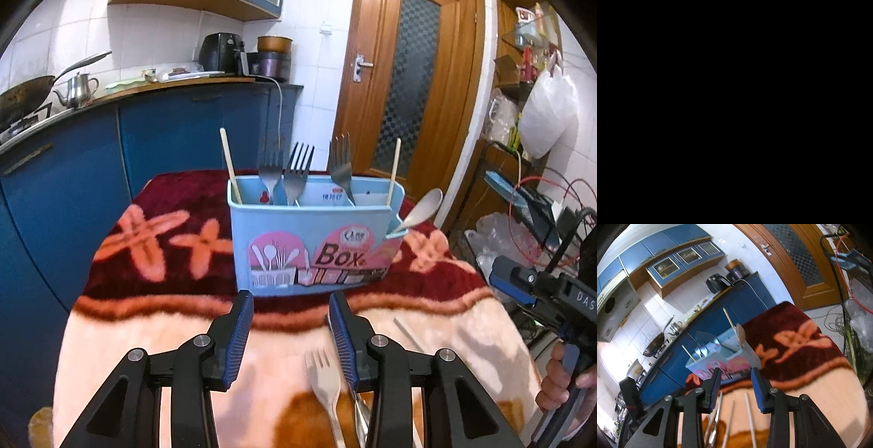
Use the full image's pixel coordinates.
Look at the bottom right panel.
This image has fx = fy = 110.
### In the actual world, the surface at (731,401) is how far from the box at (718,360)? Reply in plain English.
Around 105mm, point to point.

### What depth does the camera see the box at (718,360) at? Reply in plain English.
The depth is 246mm.

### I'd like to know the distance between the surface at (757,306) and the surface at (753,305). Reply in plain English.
81mm or so.

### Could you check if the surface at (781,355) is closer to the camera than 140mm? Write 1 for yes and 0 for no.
0

